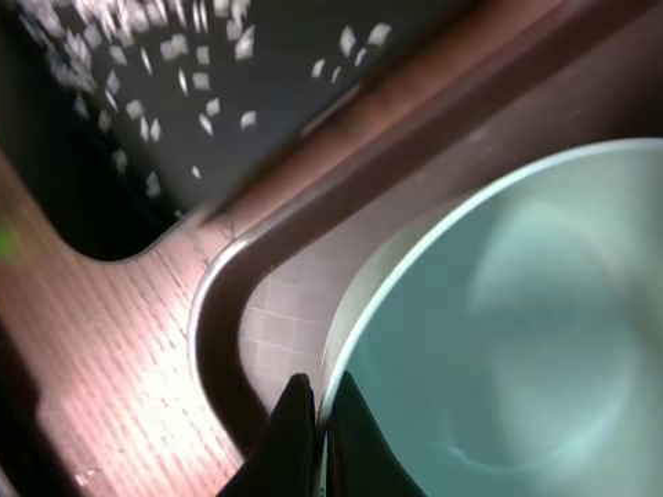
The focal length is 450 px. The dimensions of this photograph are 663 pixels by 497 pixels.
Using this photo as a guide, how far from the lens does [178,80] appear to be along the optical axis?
0.549 feet

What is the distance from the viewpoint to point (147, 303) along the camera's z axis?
18.1 centimetres

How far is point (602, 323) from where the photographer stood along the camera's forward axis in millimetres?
137

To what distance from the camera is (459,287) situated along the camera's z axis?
0.133m

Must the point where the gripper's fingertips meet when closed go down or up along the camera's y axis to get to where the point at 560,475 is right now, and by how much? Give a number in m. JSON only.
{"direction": "down", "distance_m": 0.035}

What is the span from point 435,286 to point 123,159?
0.130 meters

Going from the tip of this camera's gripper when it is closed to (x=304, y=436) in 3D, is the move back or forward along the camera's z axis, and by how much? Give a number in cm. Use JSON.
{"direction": "back", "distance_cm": 2.6}

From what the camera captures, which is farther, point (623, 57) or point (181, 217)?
point (181, 217)

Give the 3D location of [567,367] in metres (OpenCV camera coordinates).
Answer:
(0.072, 0.036, 0.140)

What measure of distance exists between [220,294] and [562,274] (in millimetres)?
114

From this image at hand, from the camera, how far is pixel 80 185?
165 mm

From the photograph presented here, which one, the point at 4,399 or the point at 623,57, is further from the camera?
the point at 4,399

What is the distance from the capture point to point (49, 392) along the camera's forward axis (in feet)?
0.638

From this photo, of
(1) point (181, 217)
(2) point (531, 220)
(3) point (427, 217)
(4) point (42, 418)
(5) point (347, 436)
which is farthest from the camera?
(4) point (42, 418)

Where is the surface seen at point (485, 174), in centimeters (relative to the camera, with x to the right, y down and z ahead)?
(5.1, -2.4, 15.0)

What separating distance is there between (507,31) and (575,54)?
22 millimetres

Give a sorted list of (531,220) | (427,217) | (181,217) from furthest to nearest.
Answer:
(181,217)
(427,217)
(531,220)

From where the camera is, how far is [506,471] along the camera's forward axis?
0.462ft

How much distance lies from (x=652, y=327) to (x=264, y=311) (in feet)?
0.405

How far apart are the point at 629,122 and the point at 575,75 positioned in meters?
0.022

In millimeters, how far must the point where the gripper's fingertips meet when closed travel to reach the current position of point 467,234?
66

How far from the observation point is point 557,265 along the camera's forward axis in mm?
133

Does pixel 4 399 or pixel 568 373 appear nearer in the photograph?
pixel 568 373

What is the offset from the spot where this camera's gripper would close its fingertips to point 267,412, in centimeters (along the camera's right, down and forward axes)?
(-2.0, 2.9, 7.8)

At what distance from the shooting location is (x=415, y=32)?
5.93 inches

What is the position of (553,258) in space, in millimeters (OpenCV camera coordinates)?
(64, 3, 133)

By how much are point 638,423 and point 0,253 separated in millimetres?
250
